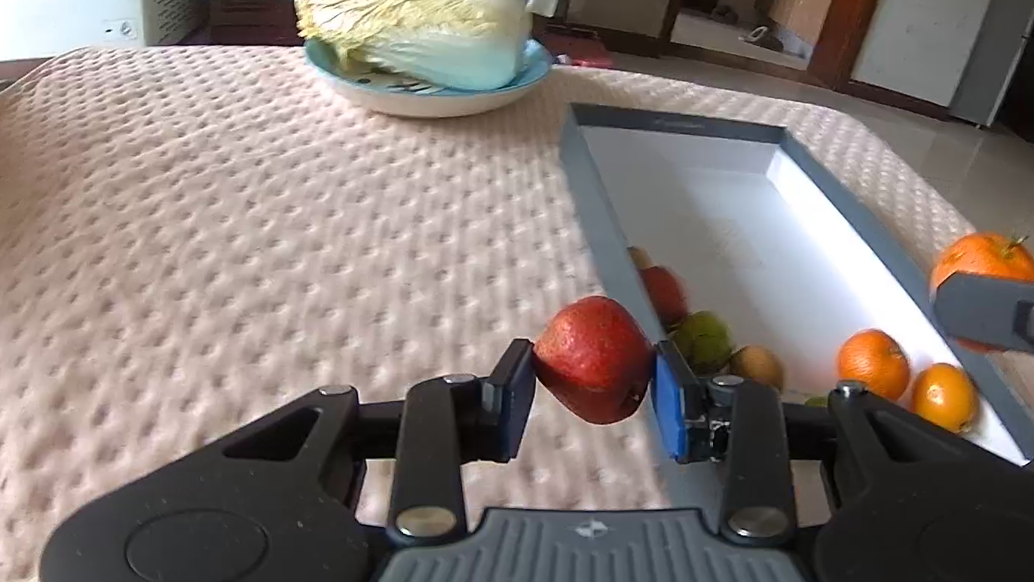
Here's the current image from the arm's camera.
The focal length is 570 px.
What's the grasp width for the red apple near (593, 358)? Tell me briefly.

roughly 0.033 m

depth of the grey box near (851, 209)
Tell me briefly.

About 0.340 m from the camera.

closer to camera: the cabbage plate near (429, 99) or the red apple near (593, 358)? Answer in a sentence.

I'd say the red apple.

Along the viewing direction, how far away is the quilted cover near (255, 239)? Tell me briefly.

Roughly 0.256 m from the viewpoint.

